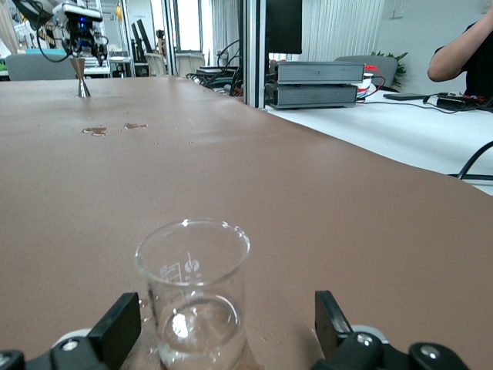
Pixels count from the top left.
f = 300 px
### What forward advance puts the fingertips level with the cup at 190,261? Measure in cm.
Roughly 5.0 centimeters.

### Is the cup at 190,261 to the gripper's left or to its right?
The cup at 190,261? left.

